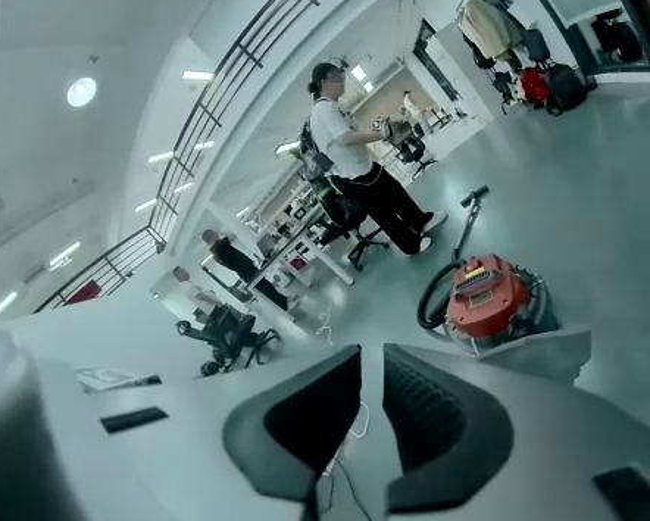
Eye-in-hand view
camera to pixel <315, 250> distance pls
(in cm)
Estimated at 220.0 centimetres.
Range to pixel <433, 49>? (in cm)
Somewhere near 246.1 centimetres.
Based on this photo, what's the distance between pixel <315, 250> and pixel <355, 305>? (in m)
It's about 0.653 metres.
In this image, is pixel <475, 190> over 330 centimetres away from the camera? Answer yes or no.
No.
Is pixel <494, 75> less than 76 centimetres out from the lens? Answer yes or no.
No.
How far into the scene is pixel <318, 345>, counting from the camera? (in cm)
Depth: 198.3 centimetres.
